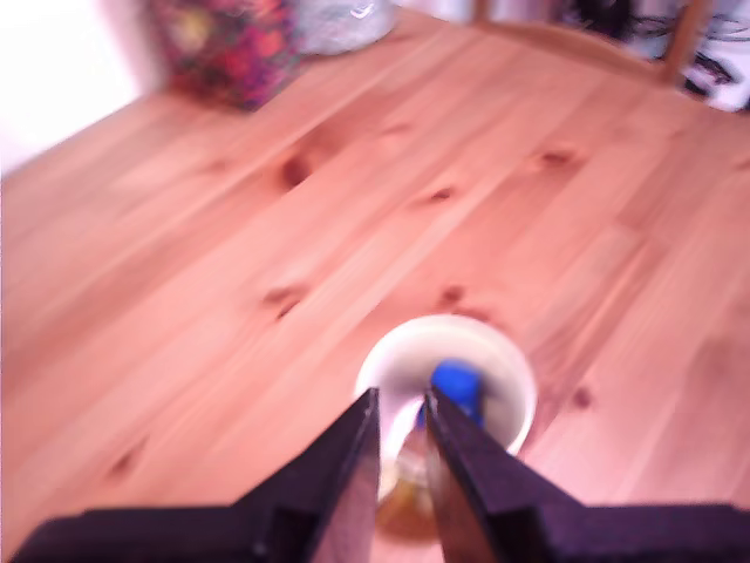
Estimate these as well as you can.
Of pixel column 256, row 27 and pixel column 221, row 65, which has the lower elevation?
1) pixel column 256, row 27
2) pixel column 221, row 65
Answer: 2
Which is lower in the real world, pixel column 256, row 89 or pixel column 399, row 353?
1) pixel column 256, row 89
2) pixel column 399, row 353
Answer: 1
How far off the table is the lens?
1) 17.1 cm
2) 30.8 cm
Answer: 2
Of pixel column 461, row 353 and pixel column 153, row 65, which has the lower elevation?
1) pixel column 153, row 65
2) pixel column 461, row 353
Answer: 1
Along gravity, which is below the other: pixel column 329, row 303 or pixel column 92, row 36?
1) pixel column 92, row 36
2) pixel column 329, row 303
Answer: 2
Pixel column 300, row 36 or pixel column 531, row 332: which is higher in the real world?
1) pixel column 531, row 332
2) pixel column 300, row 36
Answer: 2
